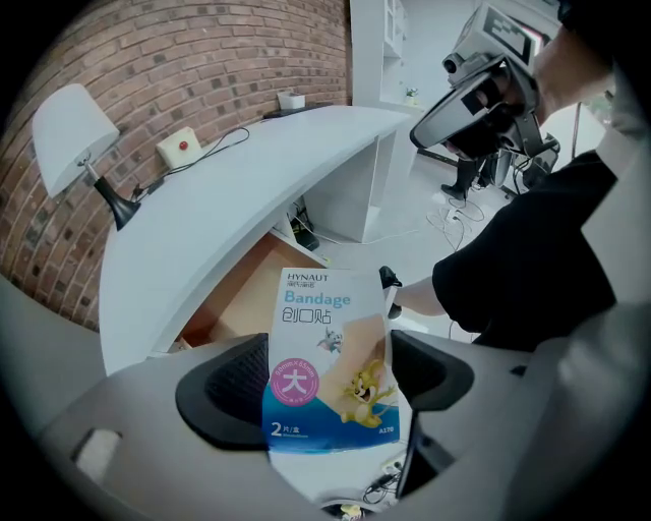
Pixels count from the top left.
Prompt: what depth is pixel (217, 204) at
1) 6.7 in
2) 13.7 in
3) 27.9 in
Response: 1

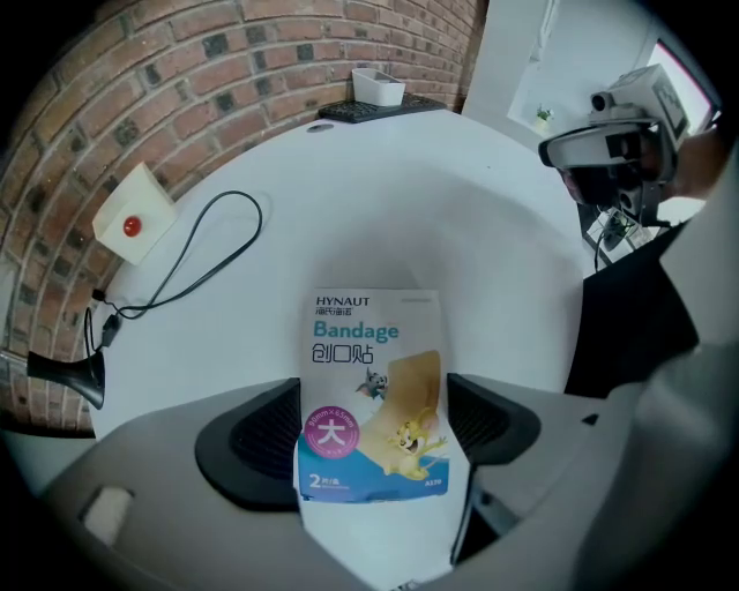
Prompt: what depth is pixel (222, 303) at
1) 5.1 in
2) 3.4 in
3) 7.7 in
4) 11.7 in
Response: 1

